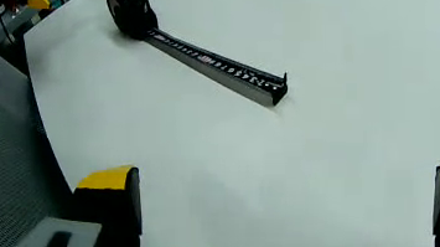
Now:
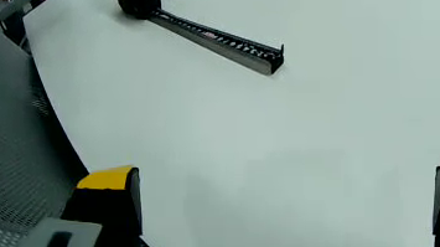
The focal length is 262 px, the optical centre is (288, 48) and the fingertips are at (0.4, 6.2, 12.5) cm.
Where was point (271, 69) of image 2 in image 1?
[273, 101]
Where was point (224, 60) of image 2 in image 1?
[223, 88]
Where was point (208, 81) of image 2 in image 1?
[205, 113]
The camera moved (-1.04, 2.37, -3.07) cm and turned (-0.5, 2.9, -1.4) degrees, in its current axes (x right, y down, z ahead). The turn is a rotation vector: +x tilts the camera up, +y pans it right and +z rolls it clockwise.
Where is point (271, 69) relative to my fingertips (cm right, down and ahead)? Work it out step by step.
Match in image 1: (273, 101)
Lens distortion: small
Without the rotation = (273, 101) rotated by (0.5, -2.9, 1.4) degrees = (258, 98)
Parallax in y = 98 − 69 = 29 px
Pixels from centre = 98 − 48 = 50 px
Depth = (focal length × move down − pixels from centre × move ahead) / parallax = (262 × 2.37 − 50 × (-3.07)) / 29 = (620.94 − (-153.5)) / 29 = 774.44 / 29 = 26.7 cm
Right of the camera = (x − centre x) × depth / focal length = (271 − 288) × 26.7 / 262 = -1.7 cm
Down from the camera = (y − centre y) × depth / focal length = (69 − 48) × 26.7 / 262 = 2.1 cm
From the fingertips = (right, down, depth) − fingertips = (-1.7, 2.1, 26.7) − (0.4, 6.2, 12.5) = (-2.1, -4.1, 14.2) cm
Would the fingertips close on that exact spot? no
